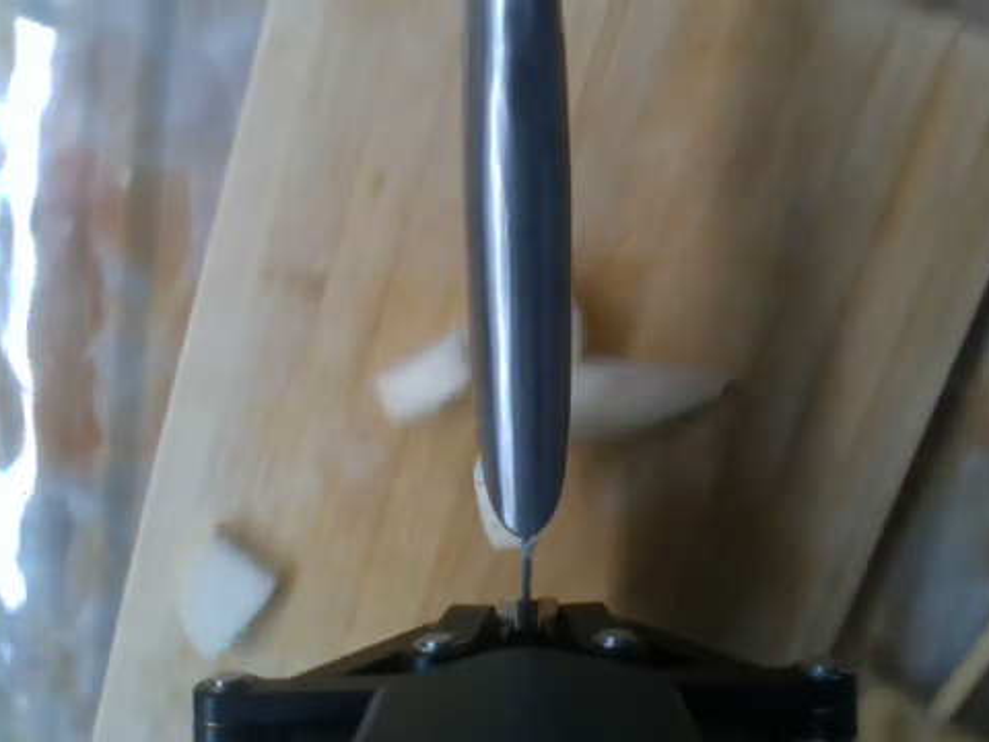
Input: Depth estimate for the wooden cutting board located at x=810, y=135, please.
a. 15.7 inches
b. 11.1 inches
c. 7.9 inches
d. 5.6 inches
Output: b
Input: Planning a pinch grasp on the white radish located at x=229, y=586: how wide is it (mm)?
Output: 25 millimeters
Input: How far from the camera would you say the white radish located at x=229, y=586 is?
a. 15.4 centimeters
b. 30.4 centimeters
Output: b
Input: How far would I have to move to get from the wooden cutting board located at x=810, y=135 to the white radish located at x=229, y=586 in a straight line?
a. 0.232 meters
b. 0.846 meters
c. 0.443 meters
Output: a
